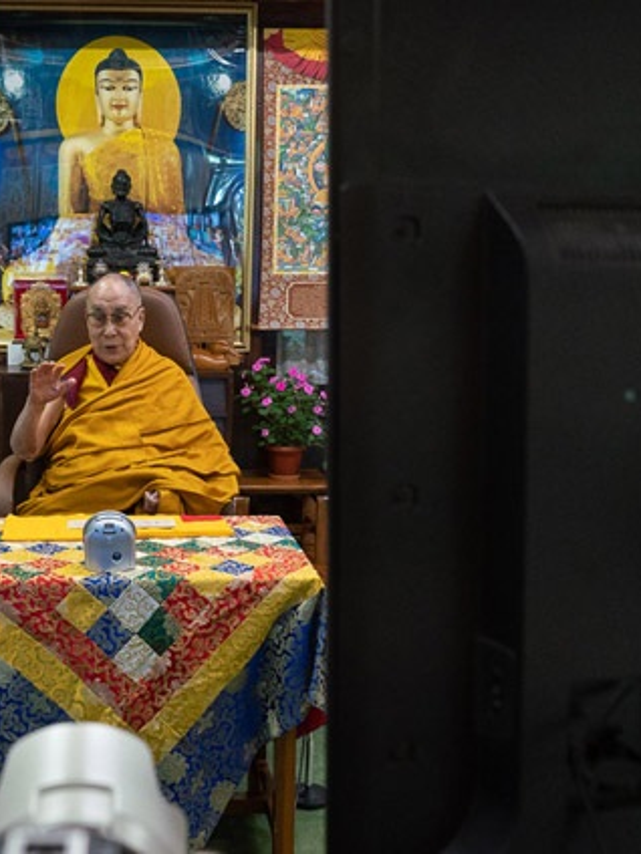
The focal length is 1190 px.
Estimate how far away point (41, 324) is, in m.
4.520
